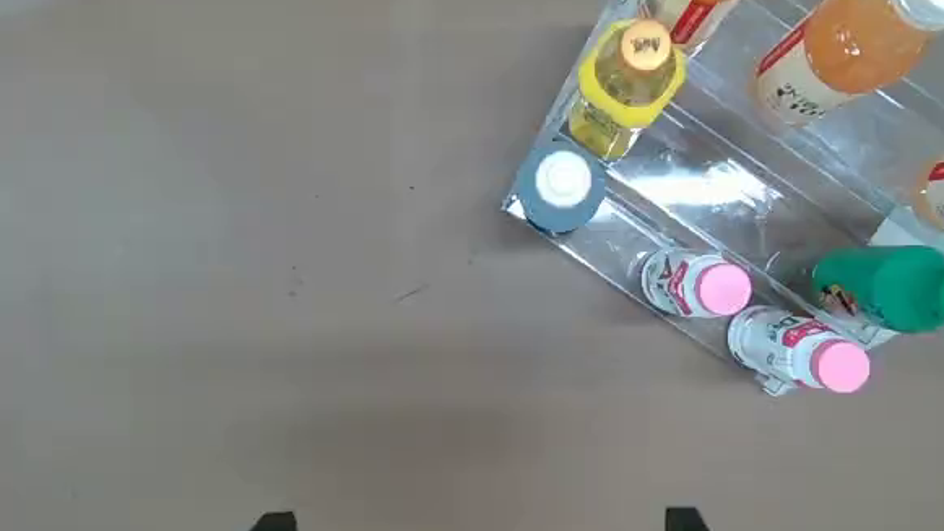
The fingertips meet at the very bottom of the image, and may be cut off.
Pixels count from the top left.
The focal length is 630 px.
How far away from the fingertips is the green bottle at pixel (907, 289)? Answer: ~39.8 centimeters
